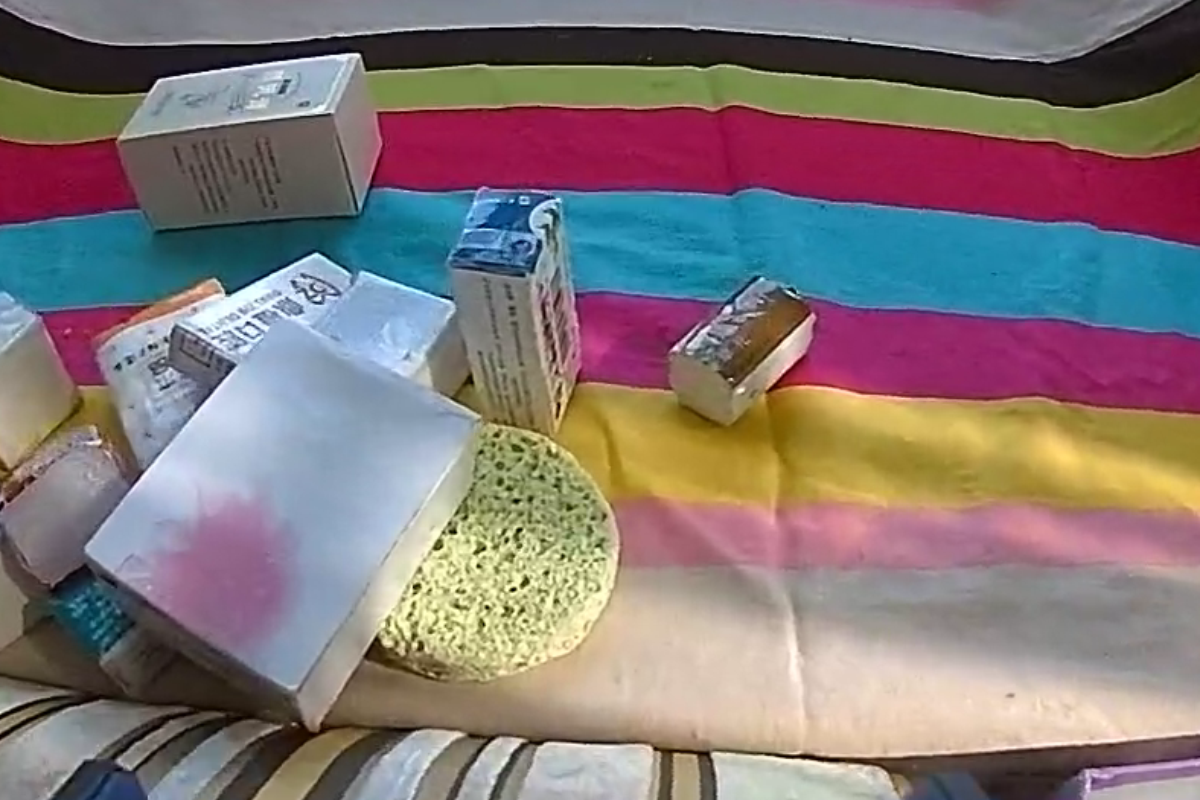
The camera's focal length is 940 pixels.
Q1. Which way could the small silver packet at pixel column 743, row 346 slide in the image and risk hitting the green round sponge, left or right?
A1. left

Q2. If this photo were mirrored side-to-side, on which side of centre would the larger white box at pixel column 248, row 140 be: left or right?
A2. right

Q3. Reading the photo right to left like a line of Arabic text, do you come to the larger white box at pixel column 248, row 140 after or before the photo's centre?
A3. after

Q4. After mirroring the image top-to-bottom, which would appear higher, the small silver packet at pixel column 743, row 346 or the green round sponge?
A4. the green round sponge

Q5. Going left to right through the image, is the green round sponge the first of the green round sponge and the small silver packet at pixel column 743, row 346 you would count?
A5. yes

